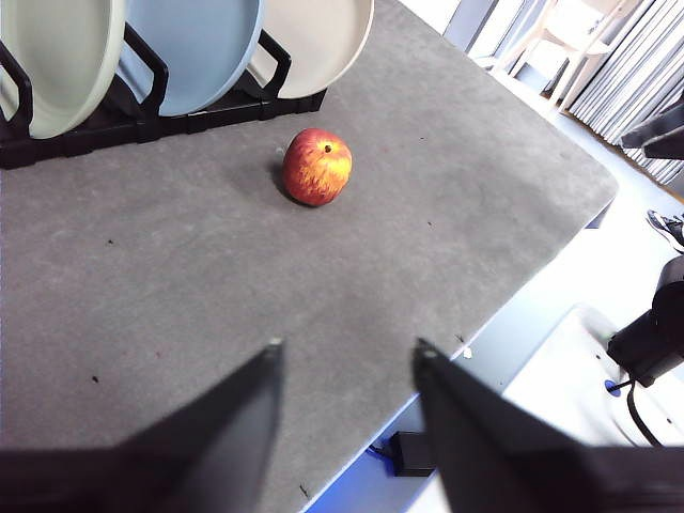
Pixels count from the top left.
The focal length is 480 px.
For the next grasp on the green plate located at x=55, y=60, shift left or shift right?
Left.
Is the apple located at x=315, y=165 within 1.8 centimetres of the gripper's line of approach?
No.
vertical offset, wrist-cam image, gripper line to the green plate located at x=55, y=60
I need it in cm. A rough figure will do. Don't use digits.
Eight centimetres up.
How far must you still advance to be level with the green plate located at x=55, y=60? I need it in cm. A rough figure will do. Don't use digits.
Thirty-three centimetres.
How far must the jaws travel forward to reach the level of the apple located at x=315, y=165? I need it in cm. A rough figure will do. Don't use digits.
Thirty-seven centimetres.
